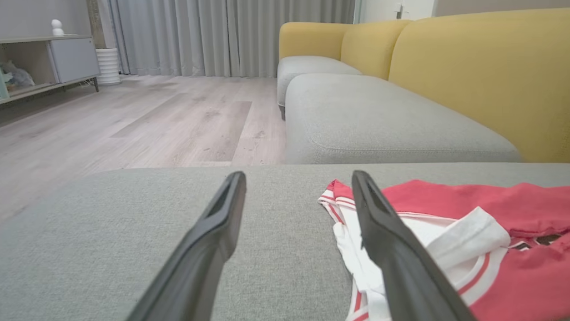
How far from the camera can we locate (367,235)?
0.280ft

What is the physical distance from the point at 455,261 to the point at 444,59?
106.5 cm

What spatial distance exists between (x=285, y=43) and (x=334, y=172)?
2.51 m

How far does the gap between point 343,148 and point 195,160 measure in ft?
2.83

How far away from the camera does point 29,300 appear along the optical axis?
0.698 ft

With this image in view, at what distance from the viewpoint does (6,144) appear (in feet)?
4.60

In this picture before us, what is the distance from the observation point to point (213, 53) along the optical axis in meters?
3.38

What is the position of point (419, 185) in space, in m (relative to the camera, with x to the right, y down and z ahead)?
(0.153, 0.029, 0.301)

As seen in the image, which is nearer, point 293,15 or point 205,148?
point 205,148

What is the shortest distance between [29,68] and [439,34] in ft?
8.72

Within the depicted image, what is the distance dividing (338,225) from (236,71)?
11.456 ft

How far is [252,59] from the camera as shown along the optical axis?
3.43m

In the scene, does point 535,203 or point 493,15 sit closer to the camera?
point 535,203

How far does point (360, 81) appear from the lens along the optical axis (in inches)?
48.64

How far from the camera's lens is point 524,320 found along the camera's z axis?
175 millimetres

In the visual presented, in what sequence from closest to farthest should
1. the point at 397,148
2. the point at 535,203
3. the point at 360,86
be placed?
the point at 535,203
the point at 397,148
the point at 360,86

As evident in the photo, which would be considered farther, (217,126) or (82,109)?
(82,109)

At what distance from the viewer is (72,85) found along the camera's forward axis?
2.64 metres

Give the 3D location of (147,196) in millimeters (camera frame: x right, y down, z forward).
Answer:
(-173, 45, 350)

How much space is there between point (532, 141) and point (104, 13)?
393.1cm

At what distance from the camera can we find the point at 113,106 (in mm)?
2090

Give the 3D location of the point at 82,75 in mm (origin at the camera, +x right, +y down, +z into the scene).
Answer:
(-1691, -715, 2286)

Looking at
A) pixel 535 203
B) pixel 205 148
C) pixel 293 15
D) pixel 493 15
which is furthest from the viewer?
pixel 293 15
